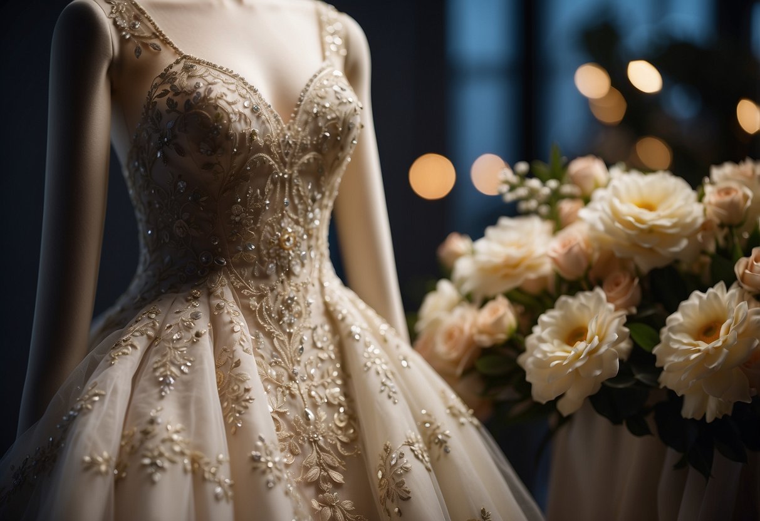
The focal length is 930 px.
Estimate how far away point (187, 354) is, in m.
0.877
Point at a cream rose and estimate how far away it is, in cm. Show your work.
Pixel: (645, 218)
Edge pixels: (581, 209), (700, 228)
Apparent size = √((700 − 581)² + (228 − 209)²) = 121 px
Real size ≈ 12.6 cm
Depth = focal length × real size ÷ apparent size = 930 × 12.6 ÷ 121 = 96.8 cm
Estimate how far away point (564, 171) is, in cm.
116.8
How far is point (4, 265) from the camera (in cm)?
119.4
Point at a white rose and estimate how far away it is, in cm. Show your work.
Pixel: (575, 349)
Edge pixels: (539, 401), (607, 302)
Apparent size = √((607 − 539)² + (401 − 302)²) = 120 px
Real size ≈ 12.1 cm
Depth = focal length × real size ÷ apparent size = 930 × 12.1 ÷ 120 = 93.8 cm
